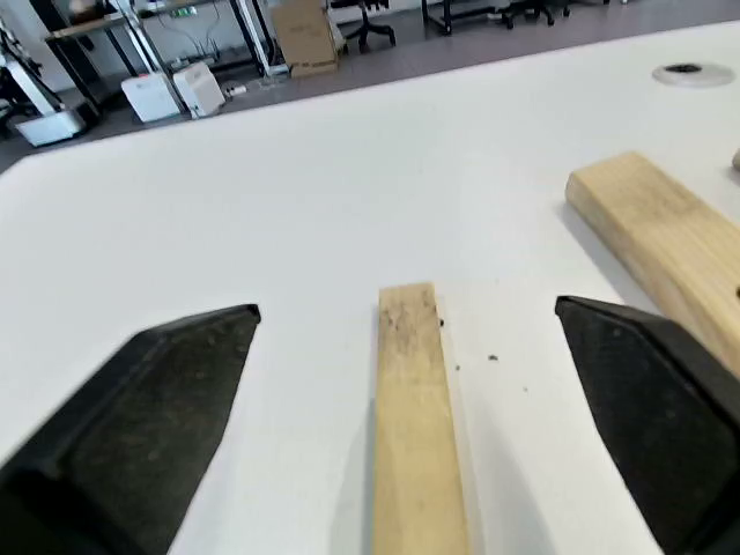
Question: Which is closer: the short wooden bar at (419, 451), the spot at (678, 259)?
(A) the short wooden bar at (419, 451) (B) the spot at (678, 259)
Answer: A

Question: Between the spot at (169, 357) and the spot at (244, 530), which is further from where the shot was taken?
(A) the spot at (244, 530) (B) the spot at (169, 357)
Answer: A

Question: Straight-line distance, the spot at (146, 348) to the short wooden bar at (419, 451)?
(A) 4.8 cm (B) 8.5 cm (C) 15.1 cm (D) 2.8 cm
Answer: B

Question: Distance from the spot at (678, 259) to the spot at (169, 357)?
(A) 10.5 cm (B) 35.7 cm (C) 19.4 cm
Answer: C

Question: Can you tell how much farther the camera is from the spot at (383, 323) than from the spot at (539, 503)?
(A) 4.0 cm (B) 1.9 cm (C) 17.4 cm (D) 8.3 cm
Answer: A

